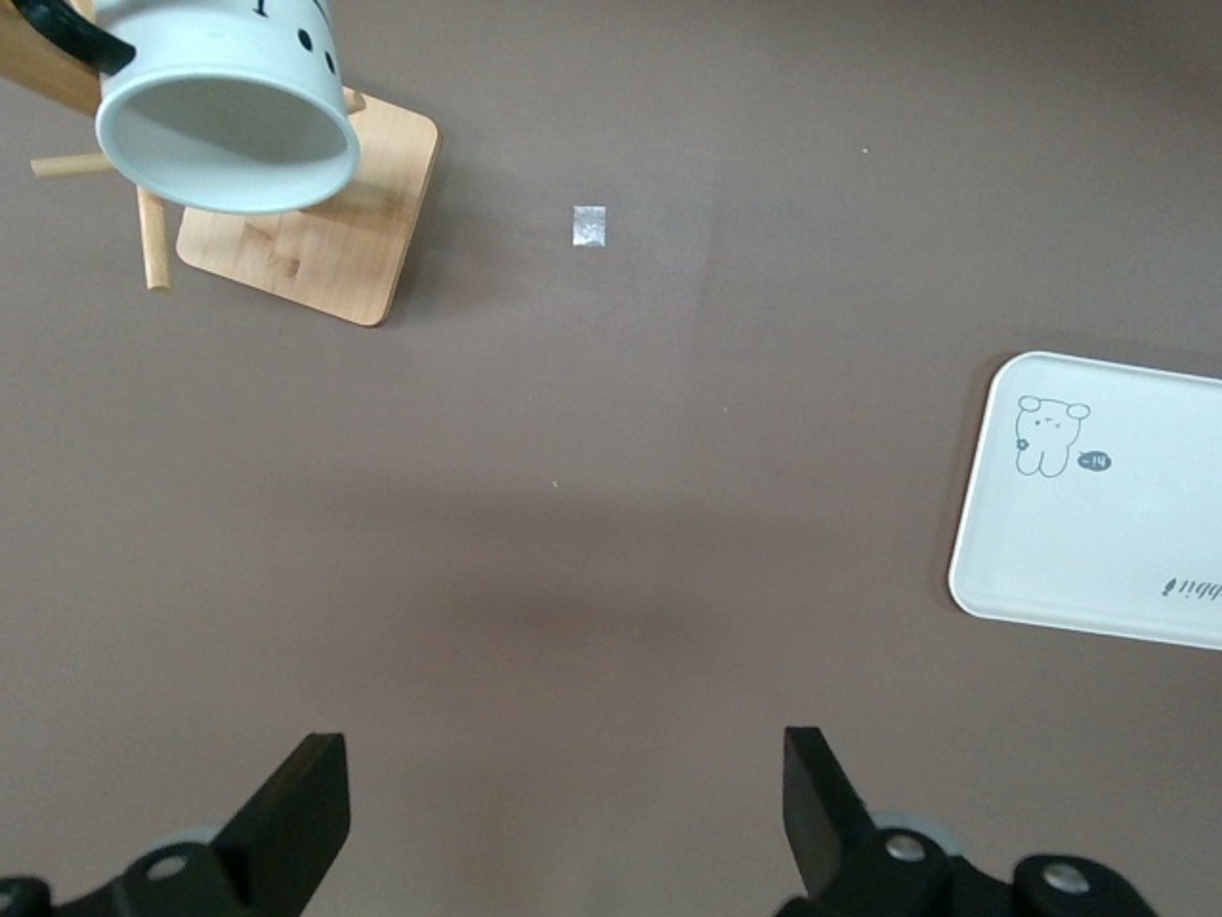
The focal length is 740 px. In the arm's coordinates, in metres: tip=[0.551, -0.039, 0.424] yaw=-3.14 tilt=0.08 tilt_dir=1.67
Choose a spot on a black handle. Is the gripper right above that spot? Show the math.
Black handle: at (96, 52)
Where the gripper would land: (599, 451)
Offset right in the picture: about -0.166 m
Offset up in the picture: about 0.190 m
Picture right, in the arm's axes = (cos(yaw), sin(yaw)) = (cos(-3.14), sin(-3.14)) = (-1.000, -0.002)
Picture up, in the arm's axes = (-sin(yaw), cos(yaw)) = (0.002, -1.000)
Move = offset right * picture right + offset up * picture up = -0.166 * (-1.000, -0.002) + 0.190 * (0.002, -1.000) = (0.166, -0.190) m
New position = tip + move = (0.551, -0.039) + (0.166, -0.190) = (0.717, -0.229) m
Distance to move = sqrt(0.166^2 + (-0.190)^2) = 0.252 m
Lined up (within 0.02 m)? 0.252 >= 0.02, so no
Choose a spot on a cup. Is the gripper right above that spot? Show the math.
Cup: at (222, 115)
Where the gripper would land: (599, 451)
Offset right in the picture: about -0.147 m
Offset up in the picture: about 0.182 m
Picture right, in the arm's axes = (cos(yaw), sin(yaw)) = (cos(-3.14), sin(-3.14)) = (-1.000, -0.002)
Picture up, in the arm's axes = (-sin(yaw), cos(yaw)) = (0.002, -1.000)
Move = offset right * picture right + offset up * picture up = -0.147 * (-1.000, -0.002) + 0.182 * (0.002, -1.000) = (0.147, -0.182) m
New position = tip + move = (0.551, -0.039) + (0.147, -0.182) = (0.698, -0.221) m
Distance to move = sqrt(0.147^2 + (-0.182)^2) = 0.234 m
Lined up (within 0.02 m)? 0.234 >= 0.02, so no
